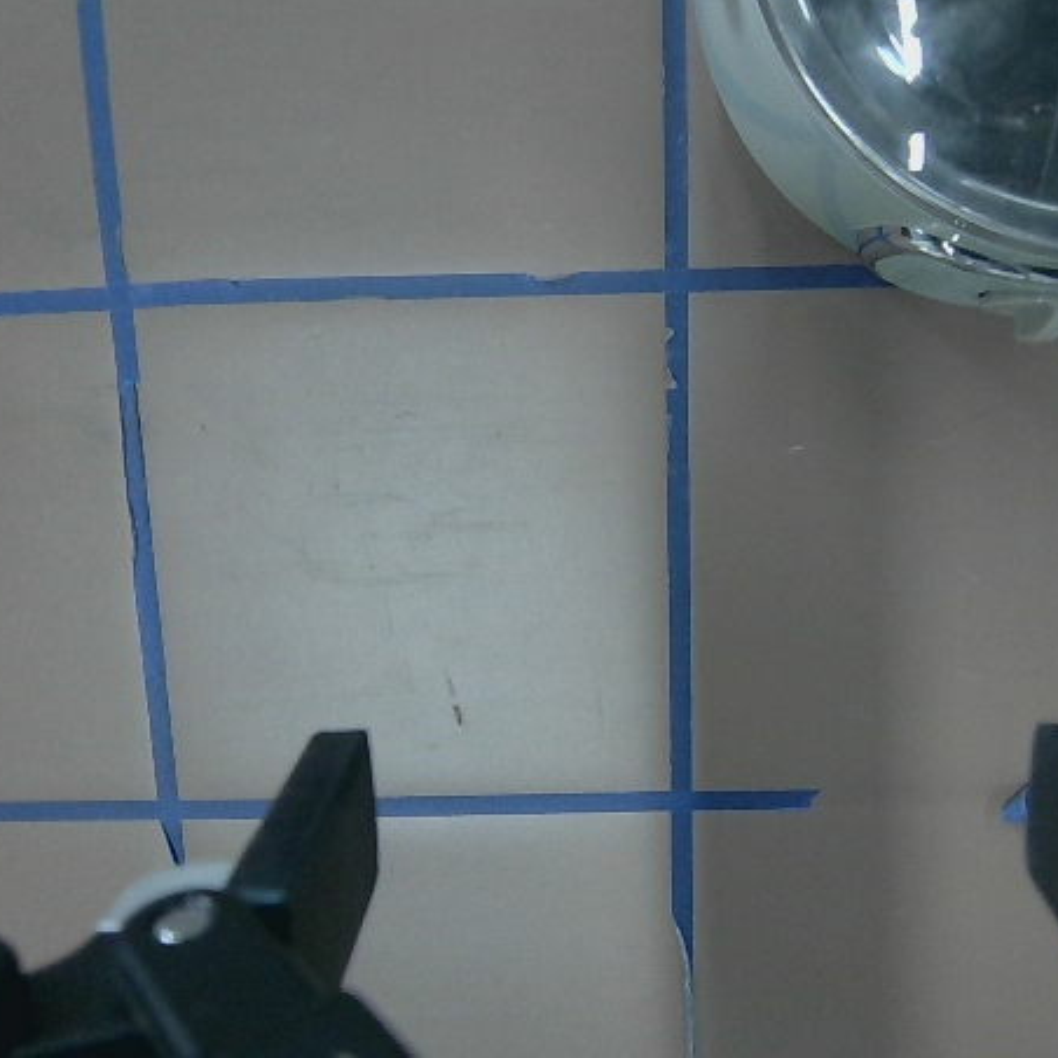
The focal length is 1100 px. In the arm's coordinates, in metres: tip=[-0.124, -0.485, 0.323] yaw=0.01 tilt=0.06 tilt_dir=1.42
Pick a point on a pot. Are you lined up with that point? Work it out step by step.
Pot: at (1047, 127)
Going straight down, the gripper lands at: (657, 471)
Gap right in the image ≈ 0.146 m
Gap up in the image ≈ 0.133 m
Image right, in the arm's axes = (cos(yaw), sin(yaw)) = (cos(0.01), sin(0.01)) = (1.000, 0.010)
Image up, in the arm's axes = (-sin(yaw), cos(yaw)) = (-0.010, 1.000)
Move = gap right × image right + gap up × image up = 0.146 × (1.000, 0.010) + 0.133 × (-0.010, 1.000) = (0.145, 0.134) m
Target = tip + move = (-0.124, -0.485) + (0.145, 0.134) = (0.021, -0.351) m
Length of the move = √(0.145² + 0.134²) = 0.197 m
Lined up (within 0.02 m)? 0.197 ≥ 0.02, so no
